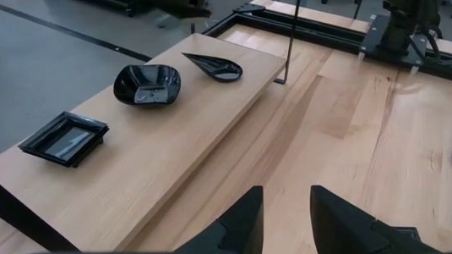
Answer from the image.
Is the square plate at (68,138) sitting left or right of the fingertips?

left

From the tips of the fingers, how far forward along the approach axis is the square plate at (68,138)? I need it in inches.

7.6 in

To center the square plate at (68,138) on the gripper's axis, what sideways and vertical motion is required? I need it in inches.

9.1 in to the left / 1.3 in down

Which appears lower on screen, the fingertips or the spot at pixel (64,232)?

the spot at pixel (64,232)

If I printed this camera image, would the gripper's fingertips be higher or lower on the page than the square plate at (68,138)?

lower

